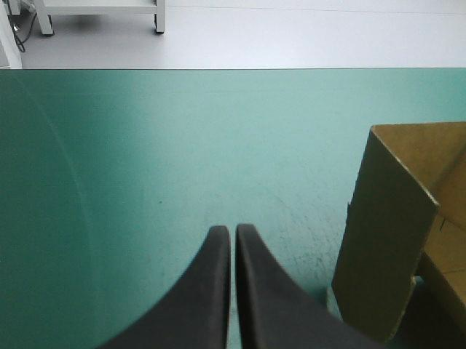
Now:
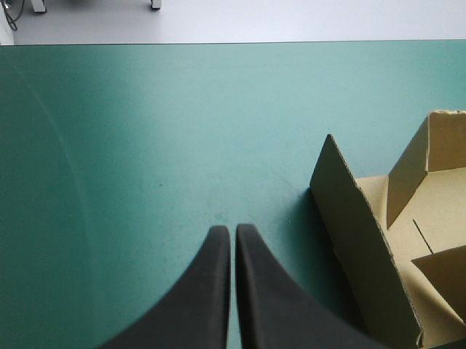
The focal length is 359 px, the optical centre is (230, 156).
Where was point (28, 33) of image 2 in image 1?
[35, 55]
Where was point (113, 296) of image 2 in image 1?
[113, 307]
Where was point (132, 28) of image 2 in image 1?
[136, 52]
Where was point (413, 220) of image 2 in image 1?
hidden
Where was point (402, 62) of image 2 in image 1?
[392, 88]
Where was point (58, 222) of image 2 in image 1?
[62, 237]
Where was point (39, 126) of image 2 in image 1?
[47, 146]
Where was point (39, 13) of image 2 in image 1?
[47, 35]
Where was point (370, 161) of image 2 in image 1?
hidden
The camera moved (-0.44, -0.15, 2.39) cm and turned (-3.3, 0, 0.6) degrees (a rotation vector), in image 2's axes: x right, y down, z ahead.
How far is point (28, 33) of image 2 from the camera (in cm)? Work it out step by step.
In image 1: (35, 55)
Lens distortion: small
Without the rotation = (35, 55) rotated by (3.3, 0, -0.6) degrees = (30, 34)
Disparity in x = 30 - 28 = 2 px, too small to triangulate
Depth by eye ≈ 167.4 cm
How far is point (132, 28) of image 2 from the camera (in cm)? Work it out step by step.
In image 1: (136, 52)
Lens distortion: small
Without the rotation = (136, 52) rotated by (3.3, 0, -0.6) degrees = (133, 30)
Disparity in y = 30 - 28 = 2 px, too small to triangulate
Depth by eye ≈ 179.2 cm
